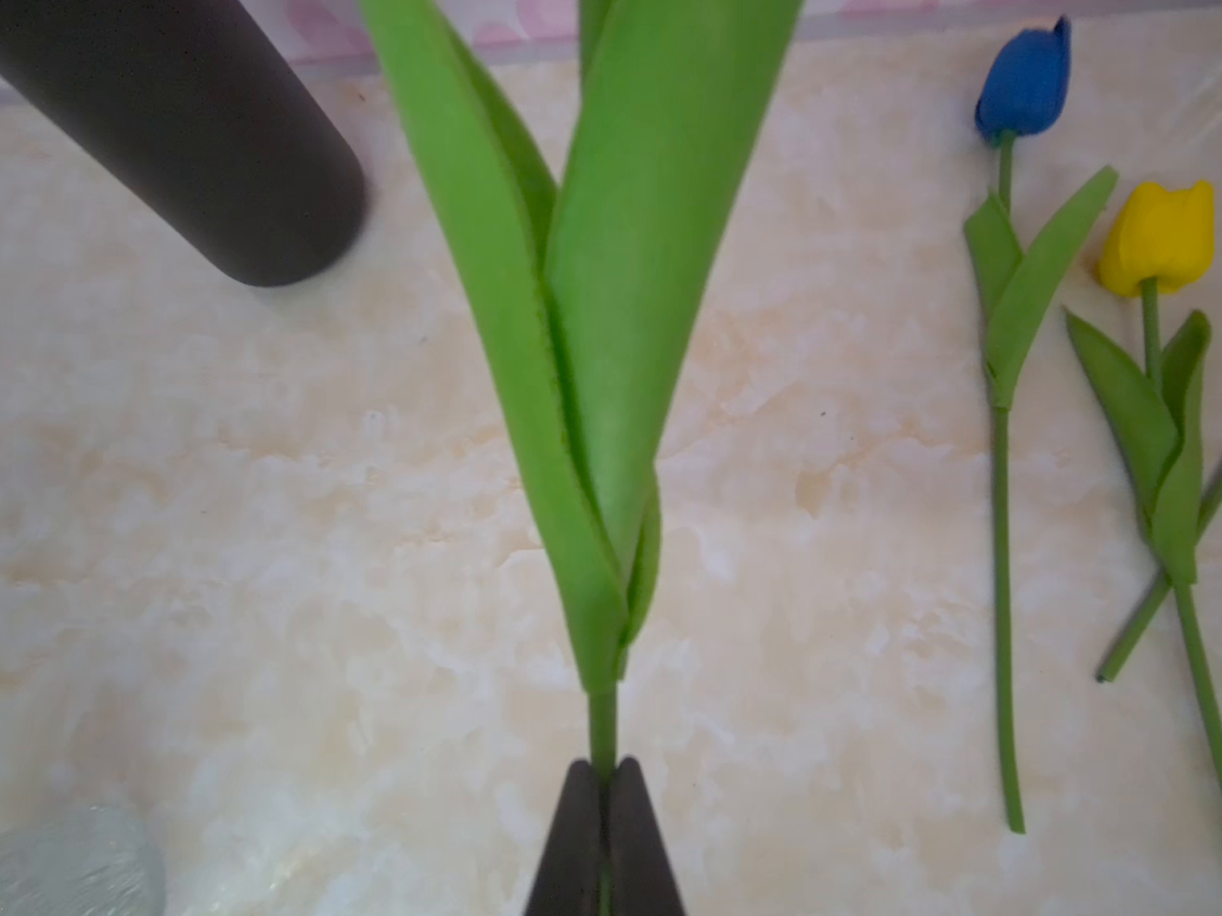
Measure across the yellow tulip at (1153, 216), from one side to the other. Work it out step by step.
Actual size ≈ 3.9 cm
Edges: (1153, 182), (1155, 278)
Size in the image = √((1155 − 1153)² + (278 − 182)²) = 96 px
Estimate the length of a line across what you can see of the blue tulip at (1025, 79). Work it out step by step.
Actual size ≈ 3.4 cm
Edges: (991, 68), (1066, 93)
Size in the image = √((1066 − 991)² + (93 − 68)²) = 79 px
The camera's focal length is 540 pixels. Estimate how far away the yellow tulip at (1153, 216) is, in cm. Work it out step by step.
Distance from the camera = focal length × actual size ÷ size in the image = 540 × 3.9 ÷ 96 = 21.9 cm
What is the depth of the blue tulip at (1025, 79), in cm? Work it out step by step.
Distance from the camera = focal length × actual size ÷ size in the image = 540 × 3.4 ÷ 79 = 23.2 cm
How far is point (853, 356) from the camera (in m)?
0.26
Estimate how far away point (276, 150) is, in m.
0.25
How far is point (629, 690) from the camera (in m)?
0.24
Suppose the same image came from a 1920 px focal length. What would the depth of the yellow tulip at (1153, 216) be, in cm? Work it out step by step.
Distance from the camera = focal length × actual size ÷ size in the image = 1920 × 3.9 ÷ 96 = 78.0 cm
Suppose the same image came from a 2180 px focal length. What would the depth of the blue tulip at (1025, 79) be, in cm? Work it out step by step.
Distance from the camera = focal length × actual size ÷ size in the image = 2180 × 3.4 ÷ 79 = 93.8 cm
